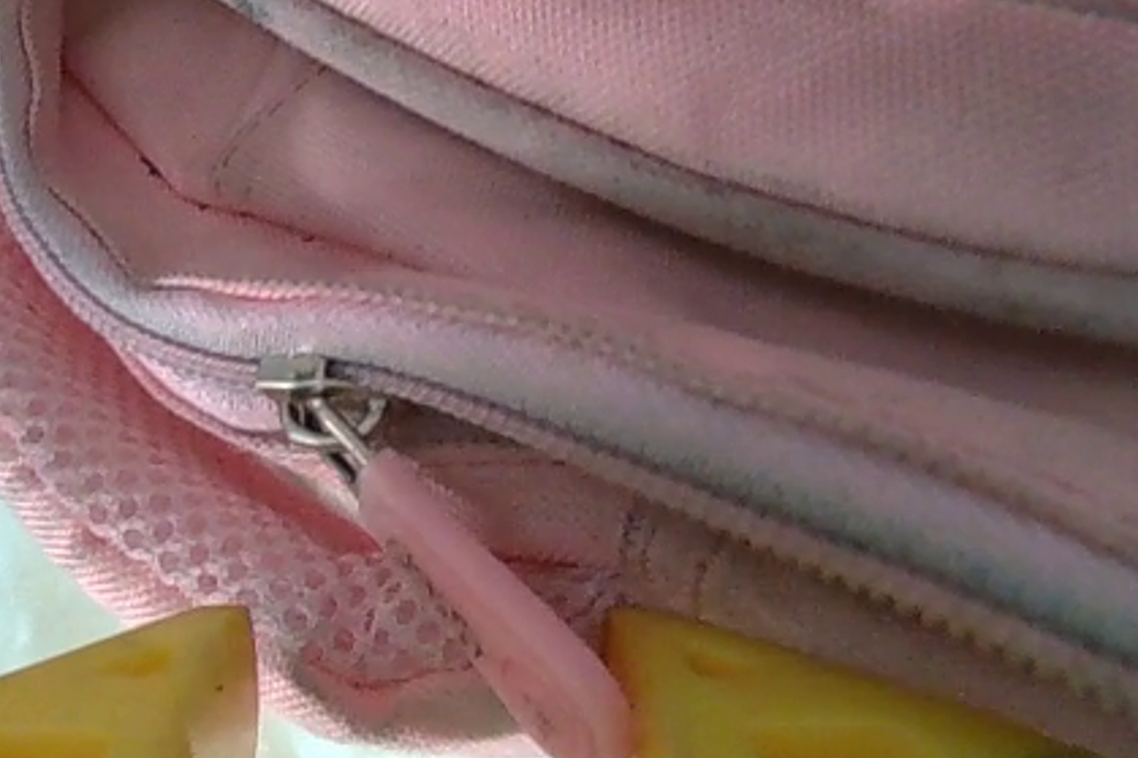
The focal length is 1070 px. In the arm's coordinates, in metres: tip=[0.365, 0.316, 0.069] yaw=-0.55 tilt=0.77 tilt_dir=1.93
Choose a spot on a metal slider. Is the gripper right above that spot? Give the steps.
Metal slider: at (310, 398)
Where the gripper would land: (431, 662)
Error right in the image ≈ -0.008 m
Error up in the image ≈ 0.023 m
Image right, in the arm's axes = (cos(yaw), sin(yaw)) = (cos(-0.55), sin(-0.55)) = (0.853, -0.523)
Image up, in the arm's axes = (-sin(yaw), cos(yaw)) = (0.523, 0.853)
Move = error right * image right + error up * image up = -0.008 * (0.853, -0.523) + 0.023 * (0.523, 0.853) = (0.005, 0.024) m
Goal = tip + move = (0.365, 0.316) + (0.005, 0.024) = (0.370, 0.340) m
Length of the move = sqrt(0.005^2 + 0.024^2) = 0.025 m
Lined up (within 0.02 m)? 0.025 >= 0.02, so no
